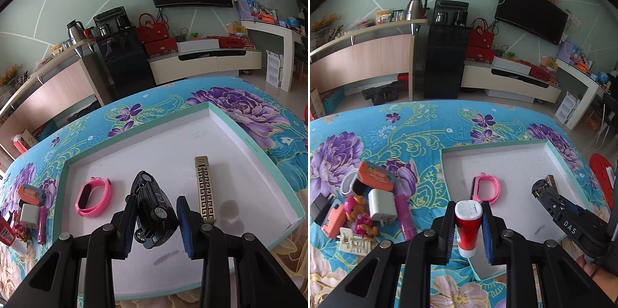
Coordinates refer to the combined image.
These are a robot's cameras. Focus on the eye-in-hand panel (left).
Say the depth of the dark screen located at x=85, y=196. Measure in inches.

7.6 inches.

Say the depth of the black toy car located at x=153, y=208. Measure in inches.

4.0 inches.

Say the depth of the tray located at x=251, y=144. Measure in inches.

6.2 inches.

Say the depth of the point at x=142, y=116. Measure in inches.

12.2 inches.

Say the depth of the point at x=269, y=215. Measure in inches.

4.5 inches.

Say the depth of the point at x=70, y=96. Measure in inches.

49.0 inches.

